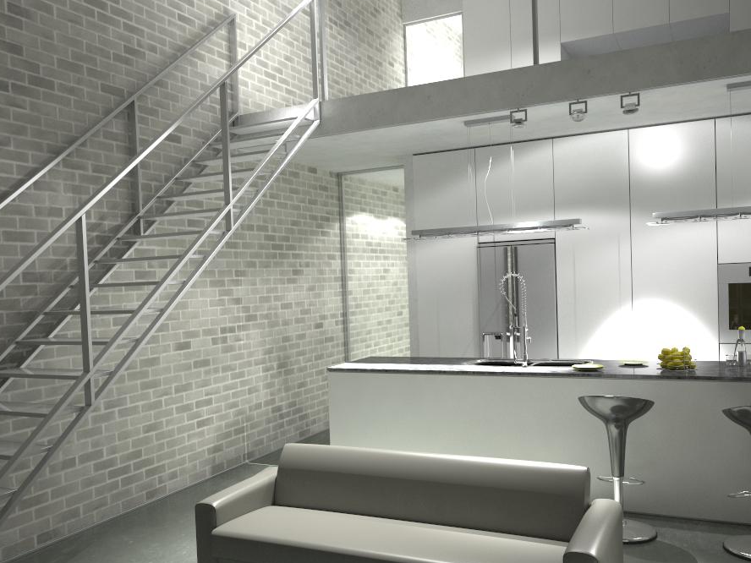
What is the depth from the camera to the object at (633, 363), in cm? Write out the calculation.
Edges: (619, 363), (648, 363)
True size parallel to the image plane ≈ 22.1 cm
Size in pixels = 648 − 619 = 29 px
Focal length ≈ 750 px
Depth = focal length × true size / size in pixels = 750 × 22.1 / 29 = 571.6 cm
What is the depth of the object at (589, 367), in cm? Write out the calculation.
Edges: (572, 366), (603, 366)
True size parallel to the image plane ≈ 22.5 cm
Size in pixels = 603 − 572 = 31 px
Depth = focal length × true size / size in pixels = 750 × 22.5 / 31 = 544.4 cm
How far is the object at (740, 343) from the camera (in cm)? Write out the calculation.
Edges: (739, 326), (742, 366)
True size parallel to the image plane ≈ 28.6 cm
Size in pixels = √((742 − 739)² + (366 − 326)²) = 40 px
Depth = focal length × true size / size in pixels = 750 × 28.6 / 40 = 536.2 cm
